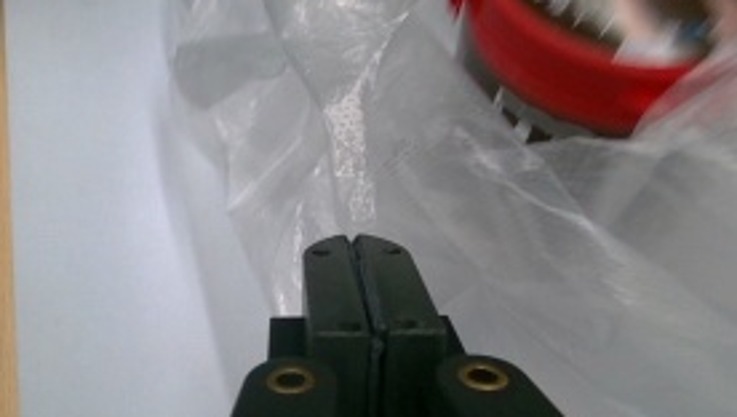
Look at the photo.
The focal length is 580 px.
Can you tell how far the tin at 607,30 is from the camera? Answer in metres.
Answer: The tin at 607,30 appears at a camera distance of 0.111 metres.
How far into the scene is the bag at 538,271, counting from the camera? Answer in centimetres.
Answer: The depth of the bag at 538,271 is 16.6 centimetres.
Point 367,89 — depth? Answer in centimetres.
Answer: From where the picture was taken, point 367,89 is about 19.4 centimetres away.
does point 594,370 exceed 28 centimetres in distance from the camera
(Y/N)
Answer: N
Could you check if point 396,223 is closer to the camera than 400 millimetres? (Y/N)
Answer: Y
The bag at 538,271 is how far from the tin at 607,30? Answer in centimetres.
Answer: Measured point to point, the tin at 607,30 and the bag at 538,271 are 7.4 centimetres apart.
